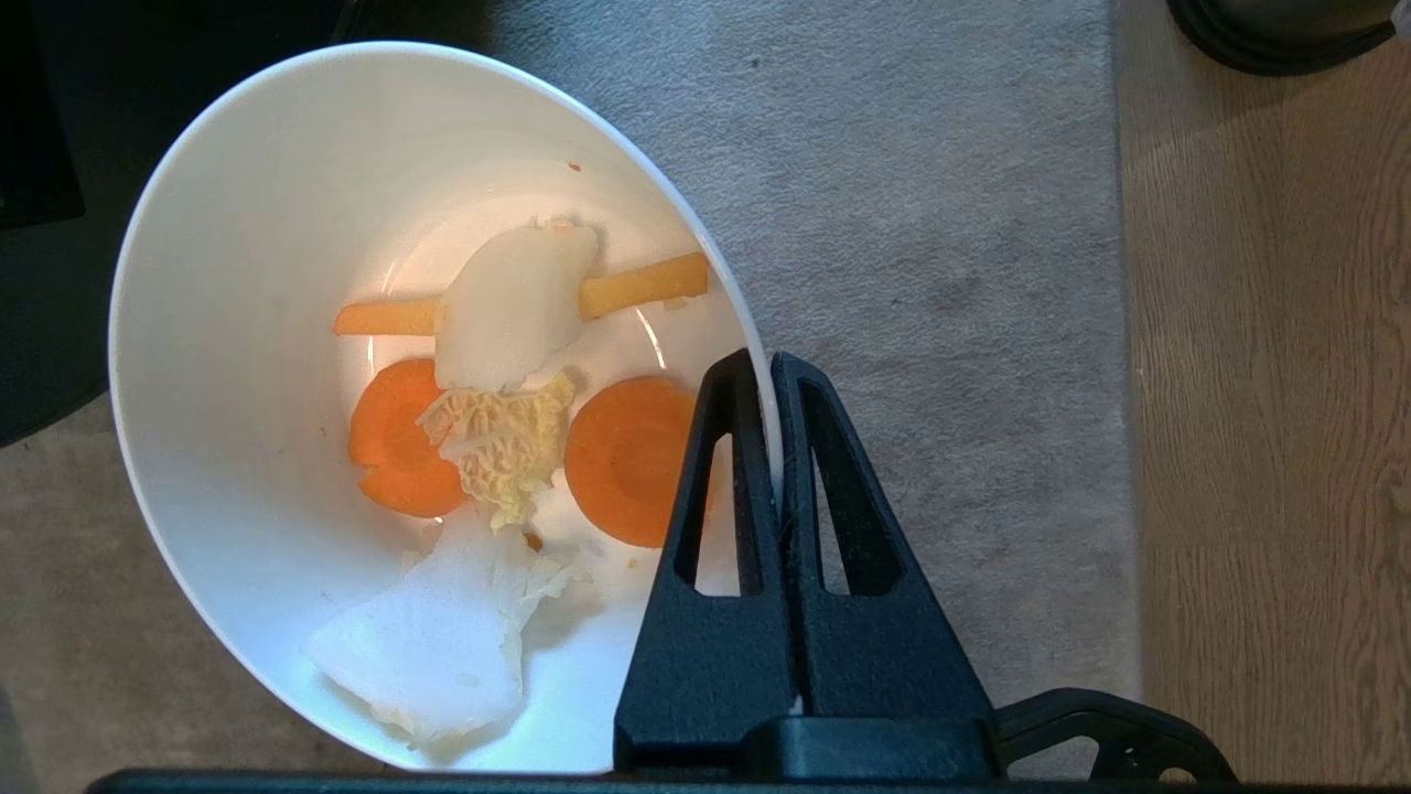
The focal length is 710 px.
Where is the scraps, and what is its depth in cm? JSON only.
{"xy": [507, 431], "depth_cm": 14.9}
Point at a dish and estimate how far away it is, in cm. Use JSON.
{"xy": [254, 276], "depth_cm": 13.9}
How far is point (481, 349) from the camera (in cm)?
14.2
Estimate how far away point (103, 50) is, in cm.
34.5
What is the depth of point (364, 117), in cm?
12.1
